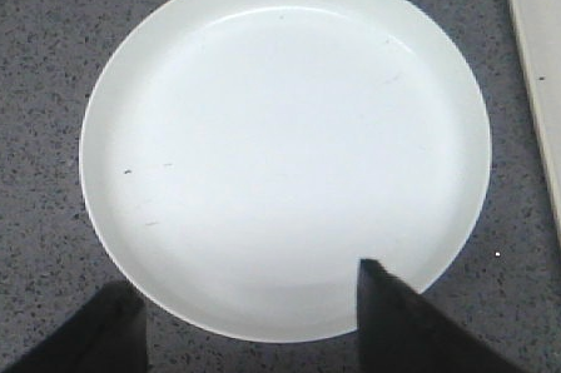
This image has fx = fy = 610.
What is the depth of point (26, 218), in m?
0.300
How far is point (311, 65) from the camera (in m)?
0.313
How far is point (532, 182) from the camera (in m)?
0.280
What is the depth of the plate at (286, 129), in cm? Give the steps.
True size ~ 18.3 cm
Edge pixels: (108, 251), (459, 54)
Size in the image = sqrt((459 - 108)**2 + (251 - 54)**2) = 403 px
Distance from the camera = focal length * true size / size in the image = 610 * 18.3 / 403 = 27.7 cm
